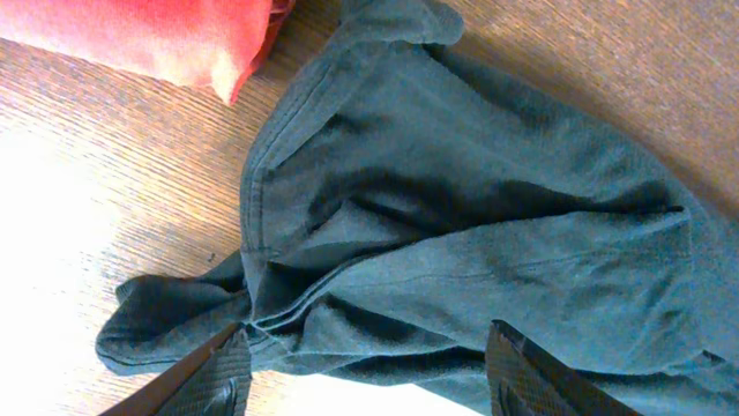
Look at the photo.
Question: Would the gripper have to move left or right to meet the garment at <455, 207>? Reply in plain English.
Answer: Right!

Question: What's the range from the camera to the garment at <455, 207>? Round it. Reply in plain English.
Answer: It's 18 centimetres away.

